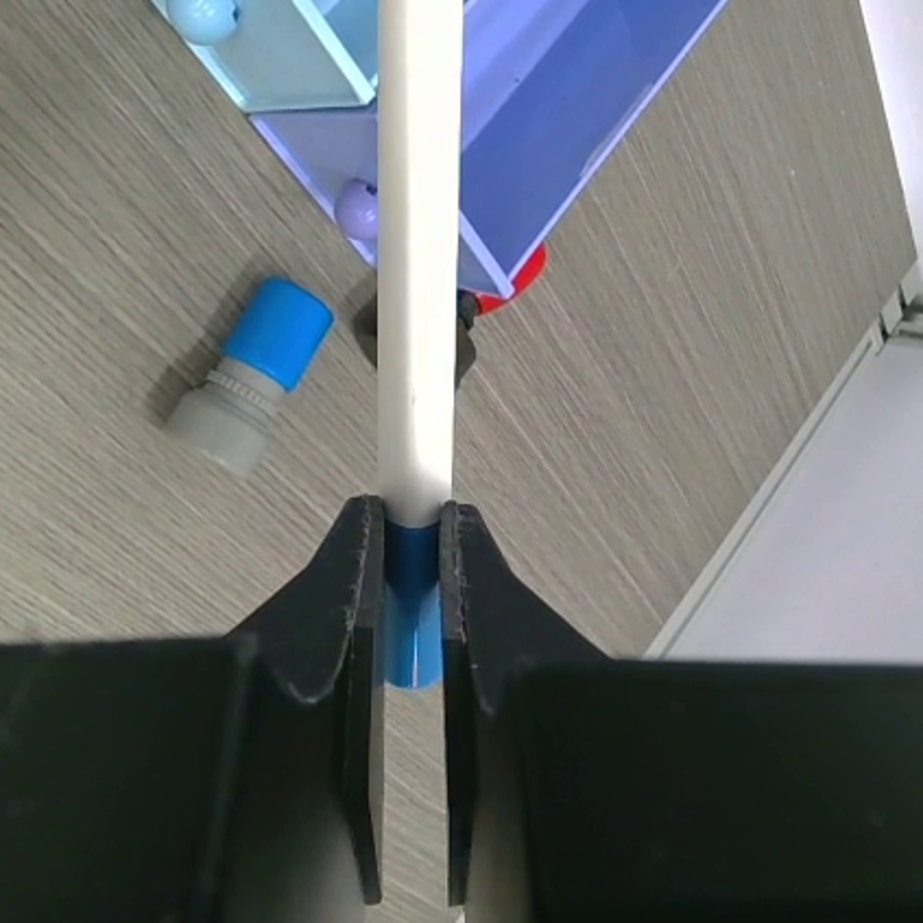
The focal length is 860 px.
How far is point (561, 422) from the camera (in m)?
0.409
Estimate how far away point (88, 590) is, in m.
0.288
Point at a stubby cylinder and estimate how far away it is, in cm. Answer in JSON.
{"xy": [223, 420], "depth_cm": 27.2}
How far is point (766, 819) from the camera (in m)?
0.030
